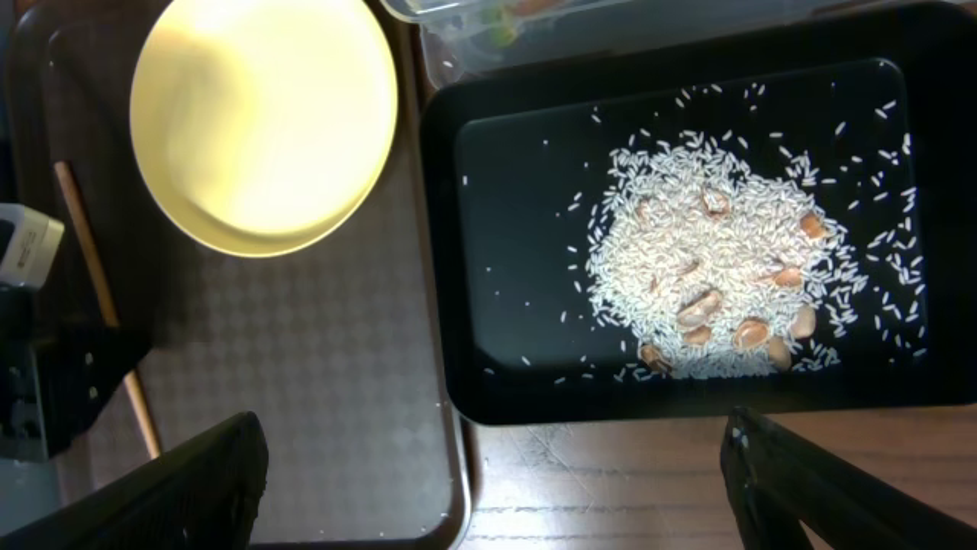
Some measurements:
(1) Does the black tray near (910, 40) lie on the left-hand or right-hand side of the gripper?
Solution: Right.
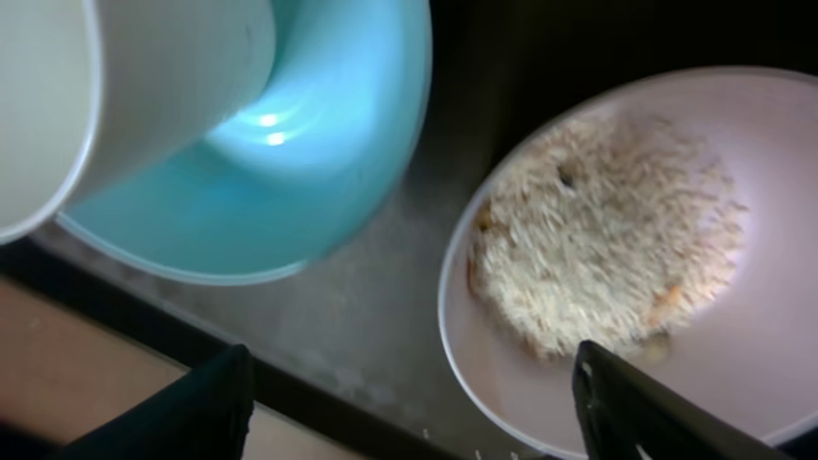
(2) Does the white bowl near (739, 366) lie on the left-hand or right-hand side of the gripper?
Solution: Right.
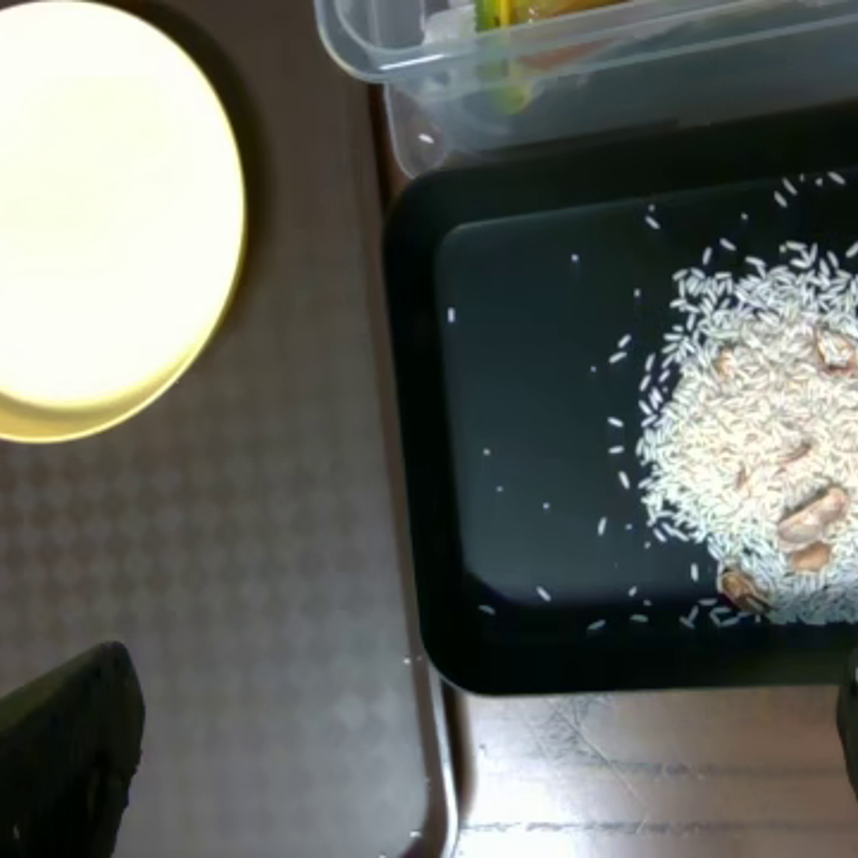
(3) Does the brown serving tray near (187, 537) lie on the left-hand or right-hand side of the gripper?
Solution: Left.
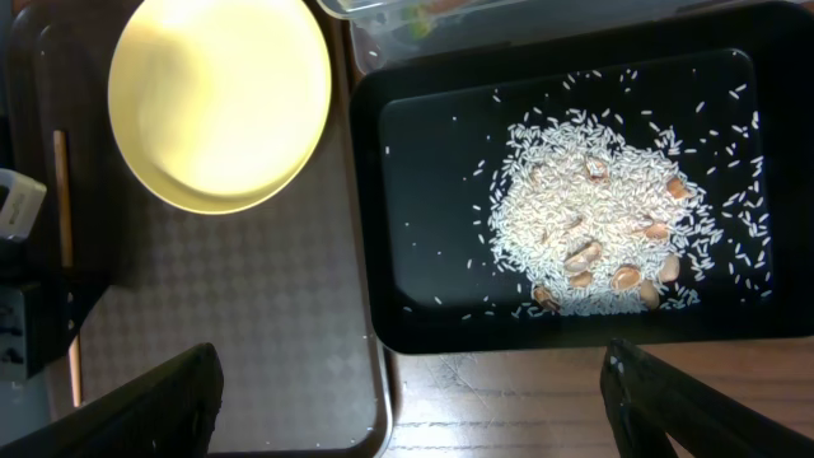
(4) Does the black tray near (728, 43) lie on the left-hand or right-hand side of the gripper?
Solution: Right.
